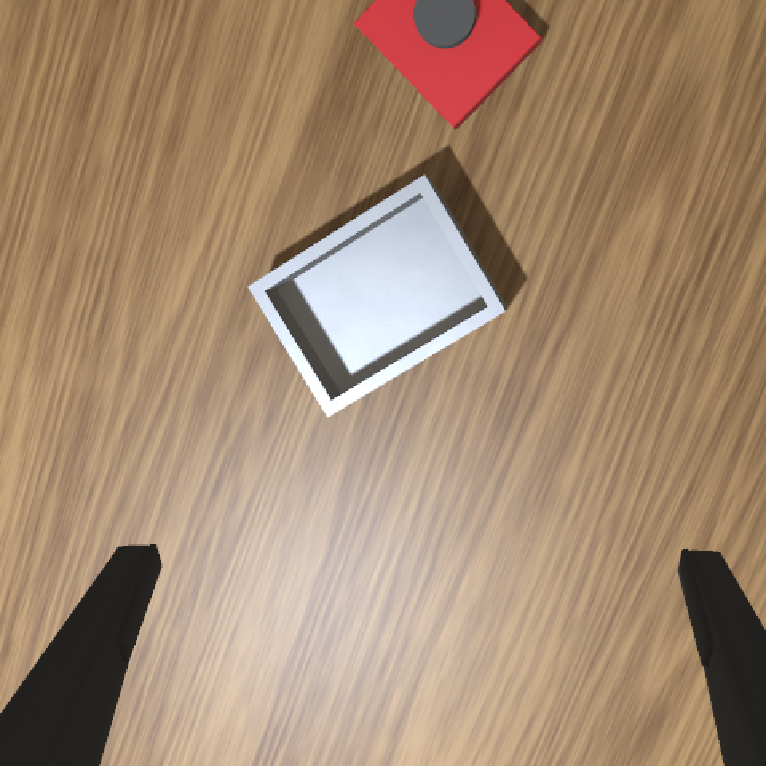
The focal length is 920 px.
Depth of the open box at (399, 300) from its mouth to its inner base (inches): 0.7
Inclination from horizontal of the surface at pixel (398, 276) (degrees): 0
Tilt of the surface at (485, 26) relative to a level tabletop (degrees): 0
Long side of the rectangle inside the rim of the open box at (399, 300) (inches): 3.2
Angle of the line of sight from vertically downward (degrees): 13
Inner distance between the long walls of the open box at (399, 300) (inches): 2.2
